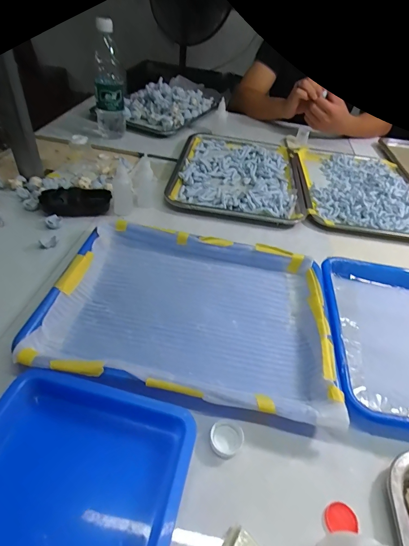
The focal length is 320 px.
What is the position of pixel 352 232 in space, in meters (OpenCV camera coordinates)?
(0.274, -0.074, 0.588)

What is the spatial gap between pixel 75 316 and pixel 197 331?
0.15m

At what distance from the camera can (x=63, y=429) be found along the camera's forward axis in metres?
0.28

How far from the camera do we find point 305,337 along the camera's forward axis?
1.265ft

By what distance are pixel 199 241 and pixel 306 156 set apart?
0.48m

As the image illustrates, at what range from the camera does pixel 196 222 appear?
0.56m

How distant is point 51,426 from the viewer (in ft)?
0.92

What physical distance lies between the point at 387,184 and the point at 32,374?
727mm

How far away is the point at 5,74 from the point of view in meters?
0.51

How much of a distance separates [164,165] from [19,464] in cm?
61.4

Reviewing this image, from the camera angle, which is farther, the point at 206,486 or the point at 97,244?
the point at 97,244

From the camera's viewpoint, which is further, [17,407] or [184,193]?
[184,193]

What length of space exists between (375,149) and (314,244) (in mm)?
536

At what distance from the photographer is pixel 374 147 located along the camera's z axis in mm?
907

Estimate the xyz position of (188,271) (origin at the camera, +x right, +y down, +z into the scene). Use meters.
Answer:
(-0.023, -0.002, 0.459)

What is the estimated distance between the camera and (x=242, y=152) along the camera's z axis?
0.76 meters

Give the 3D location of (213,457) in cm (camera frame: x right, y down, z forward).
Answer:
(0.8, 16.6, 28.5)

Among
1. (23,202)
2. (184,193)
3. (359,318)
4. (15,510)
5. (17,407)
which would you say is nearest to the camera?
(15,510)

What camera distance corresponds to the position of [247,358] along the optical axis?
0.38 meters

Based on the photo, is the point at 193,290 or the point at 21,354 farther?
the point at 193,290

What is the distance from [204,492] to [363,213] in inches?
21.36

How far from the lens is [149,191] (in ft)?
1.92

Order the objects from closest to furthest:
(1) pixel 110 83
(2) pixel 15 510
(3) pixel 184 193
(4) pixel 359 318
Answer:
(2) pixel 15 510, (4) pixel 359 318, (3) pixel 184 193, (1) pixel 110 83
